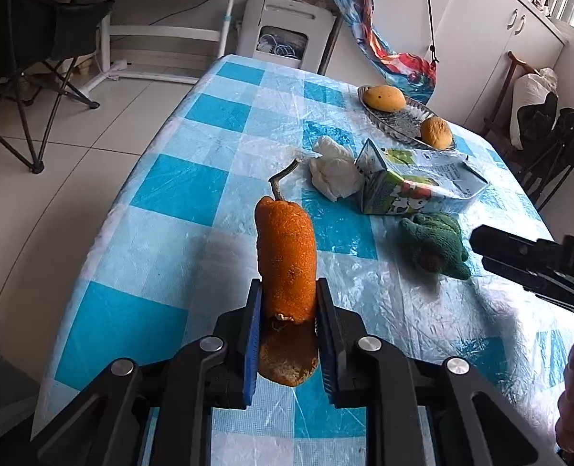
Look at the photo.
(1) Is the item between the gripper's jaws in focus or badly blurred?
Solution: It is in focus and easy to make out.
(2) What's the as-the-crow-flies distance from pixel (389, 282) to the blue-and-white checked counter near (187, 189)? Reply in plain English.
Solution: Straight-line distance, pixel (389, 282) to the blue-and-white checked counter near (187, 189): 146 millimetres.
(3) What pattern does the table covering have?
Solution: Blue and white checks
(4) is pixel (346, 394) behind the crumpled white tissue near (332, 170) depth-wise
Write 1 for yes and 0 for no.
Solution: 0
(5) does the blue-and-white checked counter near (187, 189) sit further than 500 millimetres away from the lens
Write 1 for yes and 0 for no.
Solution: 0
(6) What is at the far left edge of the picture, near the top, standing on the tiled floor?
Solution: A dark chair with thin legs
